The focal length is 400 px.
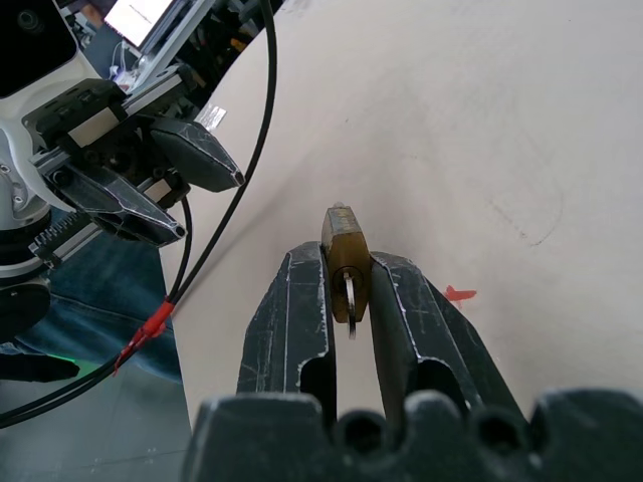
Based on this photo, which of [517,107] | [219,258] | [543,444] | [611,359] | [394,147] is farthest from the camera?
[219,258]

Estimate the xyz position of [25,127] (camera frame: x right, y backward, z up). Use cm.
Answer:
(-11.5, -15.5, 4.5)

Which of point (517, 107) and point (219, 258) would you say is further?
point (219, 258)

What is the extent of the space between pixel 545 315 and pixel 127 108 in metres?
0.18

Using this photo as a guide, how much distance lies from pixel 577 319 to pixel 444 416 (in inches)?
4.03

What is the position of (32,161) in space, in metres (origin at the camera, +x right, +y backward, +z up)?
(-0.114, -0.157, 0.032)

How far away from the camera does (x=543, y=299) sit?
0.14 meters

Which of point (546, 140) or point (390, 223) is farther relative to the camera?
point (390, 223)

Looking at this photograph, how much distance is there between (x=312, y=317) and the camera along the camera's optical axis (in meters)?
0.07

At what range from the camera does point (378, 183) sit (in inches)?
9.43

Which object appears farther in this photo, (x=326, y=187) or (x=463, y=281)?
(x=326, y=187)

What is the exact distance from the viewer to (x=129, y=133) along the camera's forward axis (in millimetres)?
166

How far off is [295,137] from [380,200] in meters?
0.14

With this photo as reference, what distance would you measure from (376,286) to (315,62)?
0.37 meters

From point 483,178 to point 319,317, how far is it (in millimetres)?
151

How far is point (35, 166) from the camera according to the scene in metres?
0.15

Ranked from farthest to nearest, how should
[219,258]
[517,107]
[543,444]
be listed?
[219,258] → [517,107] → [543,444]

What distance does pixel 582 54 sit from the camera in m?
0.18

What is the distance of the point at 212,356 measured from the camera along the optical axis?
264 mm

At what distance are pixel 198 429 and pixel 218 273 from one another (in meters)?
0.27

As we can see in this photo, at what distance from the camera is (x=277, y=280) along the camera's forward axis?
8.0cm

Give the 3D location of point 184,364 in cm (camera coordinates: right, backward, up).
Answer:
(-9.4, -28.1, -8.8)

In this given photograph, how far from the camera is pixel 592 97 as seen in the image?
0.556 feet
